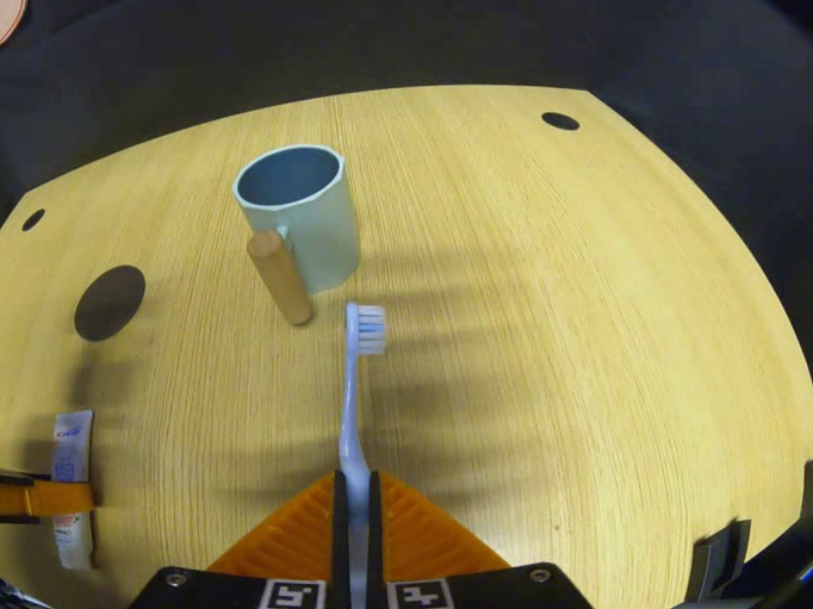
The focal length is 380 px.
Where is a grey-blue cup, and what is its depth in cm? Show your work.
Location: (292, 182)
Edges: (255, 231), (352, 206)
Span in pixels = √((352 - 255)² + (231 - 206)²) = 100 px
Real span ≈ 6.8 cm
Distance from the camera = focal length · real span / span in pixels = 380 · 6.8 / 100 = 25.8 cm
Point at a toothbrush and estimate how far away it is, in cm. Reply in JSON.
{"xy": [366, 316], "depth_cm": 18.2}
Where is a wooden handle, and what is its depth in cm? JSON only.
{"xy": [266, 244], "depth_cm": 21.5}
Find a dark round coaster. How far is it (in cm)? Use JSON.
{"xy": [112, 298], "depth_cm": 33.2}
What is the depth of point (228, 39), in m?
0.414
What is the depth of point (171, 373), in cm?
27.4
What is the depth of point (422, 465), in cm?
21.2
